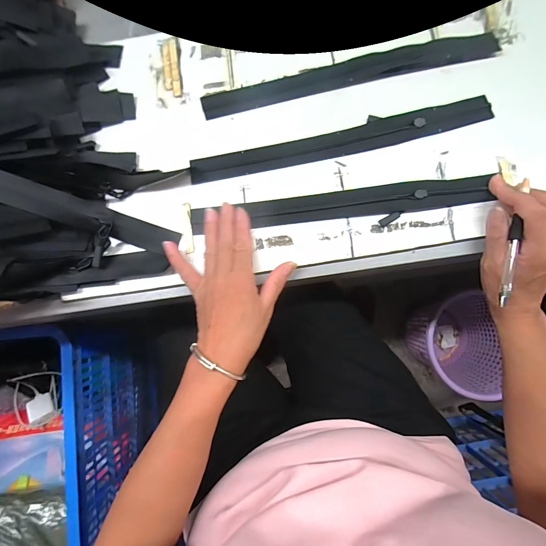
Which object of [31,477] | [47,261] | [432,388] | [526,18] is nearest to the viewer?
[47,261]

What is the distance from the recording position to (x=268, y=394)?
0.46 meters

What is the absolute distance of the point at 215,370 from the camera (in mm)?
286

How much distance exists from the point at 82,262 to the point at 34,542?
23.26 inches

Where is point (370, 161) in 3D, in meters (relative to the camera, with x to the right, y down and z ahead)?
(0.113, -0.129, 0.351)

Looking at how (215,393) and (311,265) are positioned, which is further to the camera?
(311,265)

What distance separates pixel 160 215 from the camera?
13.67 inches

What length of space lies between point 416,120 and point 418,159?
0.04 meters

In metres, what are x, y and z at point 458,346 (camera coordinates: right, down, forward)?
(0.618, 0.246, 1.006)

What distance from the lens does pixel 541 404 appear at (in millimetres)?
317

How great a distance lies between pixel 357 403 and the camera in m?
0.40

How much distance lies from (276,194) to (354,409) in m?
0.29

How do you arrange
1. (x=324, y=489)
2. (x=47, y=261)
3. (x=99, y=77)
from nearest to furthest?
(x=324, y=489), (x=47, y=261), (x=99, y=77)

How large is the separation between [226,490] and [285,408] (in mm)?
147

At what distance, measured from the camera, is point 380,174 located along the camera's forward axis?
349mm

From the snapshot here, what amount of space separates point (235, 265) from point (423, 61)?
0.33 metres

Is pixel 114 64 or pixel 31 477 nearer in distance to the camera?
pixel 114 64

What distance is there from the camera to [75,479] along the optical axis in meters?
0.47

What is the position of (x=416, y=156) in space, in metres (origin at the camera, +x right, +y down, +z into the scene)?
(0.166, -0.135, 0.349)

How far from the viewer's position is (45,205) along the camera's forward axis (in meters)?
0.31

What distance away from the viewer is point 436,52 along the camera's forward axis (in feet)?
1.16

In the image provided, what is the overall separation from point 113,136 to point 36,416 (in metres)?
0.63

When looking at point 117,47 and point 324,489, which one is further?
point 117,47
